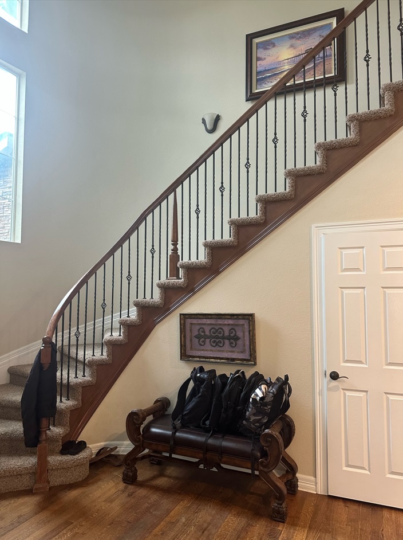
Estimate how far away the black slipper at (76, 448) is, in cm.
311.9
